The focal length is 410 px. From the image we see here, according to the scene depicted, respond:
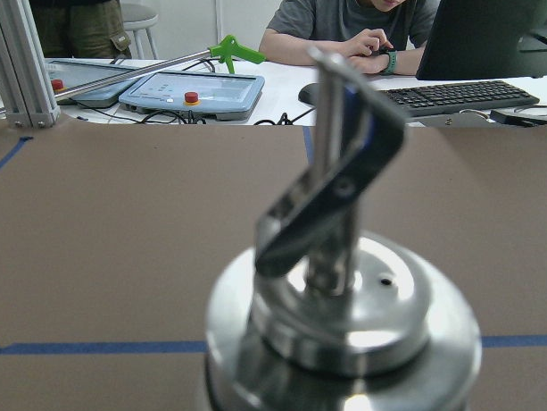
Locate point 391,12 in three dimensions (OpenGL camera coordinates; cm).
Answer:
(35.7, 58.4, -125.1)

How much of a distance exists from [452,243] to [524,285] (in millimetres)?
73

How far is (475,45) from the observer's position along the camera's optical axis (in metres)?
0.704

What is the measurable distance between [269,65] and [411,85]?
41.0cm

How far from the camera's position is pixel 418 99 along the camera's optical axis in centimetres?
97.7

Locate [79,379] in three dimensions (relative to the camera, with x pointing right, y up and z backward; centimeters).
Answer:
(-13.6, -12.2, -28.9)

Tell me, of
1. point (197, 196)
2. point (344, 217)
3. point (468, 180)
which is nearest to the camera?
point (344, 217)

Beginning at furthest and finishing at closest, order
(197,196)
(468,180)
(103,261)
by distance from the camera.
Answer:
(468,180)
(197,196)
(103,261)

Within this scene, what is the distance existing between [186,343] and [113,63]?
3.422 feet

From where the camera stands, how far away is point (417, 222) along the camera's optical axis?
1.472ft

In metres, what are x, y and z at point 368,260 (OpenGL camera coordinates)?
(0.045, -0.026, -0.196)

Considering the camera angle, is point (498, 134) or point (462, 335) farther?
point (498, 134)

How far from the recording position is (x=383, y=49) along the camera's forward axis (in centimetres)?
117.5

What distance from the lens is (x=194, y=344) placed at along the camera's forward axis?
0.316 metres

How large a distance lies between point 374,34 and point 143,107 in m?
0.658

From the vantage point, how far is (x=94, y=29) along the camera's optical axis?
1.473 meters

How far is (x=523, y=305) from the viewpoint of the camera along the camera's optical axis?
357 millimetres

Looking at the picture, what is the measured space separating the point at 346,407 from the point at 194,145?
0.477 m

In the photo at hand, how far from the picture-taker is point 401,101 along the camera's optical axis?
0.963 metres

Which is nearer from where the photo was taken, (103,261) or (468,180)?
(103,261)

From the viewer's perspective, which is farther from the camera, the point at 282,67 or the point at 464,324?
the point at 282,67

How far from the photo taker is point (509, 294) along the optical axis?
1.201ft

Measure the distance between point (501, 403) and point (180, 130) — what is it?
0.512 m
